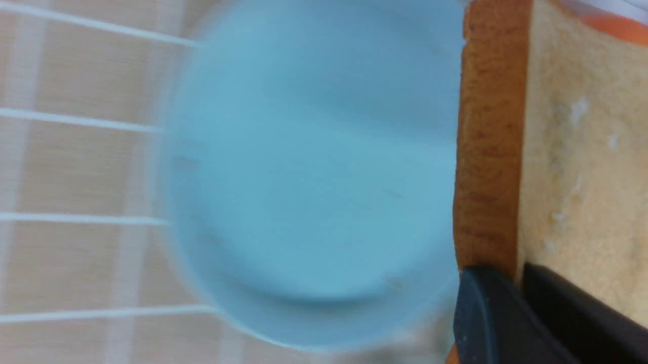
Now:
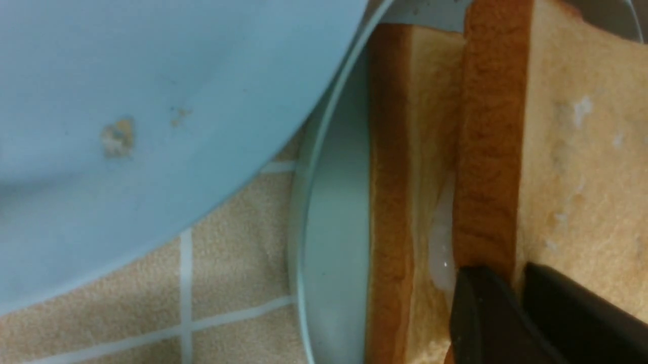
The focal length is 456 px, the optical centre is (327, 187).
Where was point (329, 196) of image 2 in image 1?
hidden
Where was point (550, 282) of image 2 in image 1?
on the gripper
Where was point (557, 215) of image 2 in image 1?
moved
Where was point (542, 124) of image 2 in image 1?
moved
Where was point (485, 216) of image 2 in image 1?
moved
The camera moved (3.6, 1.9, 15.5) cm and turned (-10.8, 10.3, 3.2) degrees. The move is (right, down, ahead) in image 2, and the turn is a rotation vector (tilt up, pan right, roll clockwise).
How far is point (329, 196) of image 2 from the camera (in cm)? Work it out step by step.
In image 1: hidden, so can't triangulate
Depth by eye ~ 13.1 cm
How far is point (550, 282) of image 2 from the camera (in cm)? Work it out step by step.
In image 1: it moves with the camera, so can't triangulate
Depth by eye ~ 10.4 cm
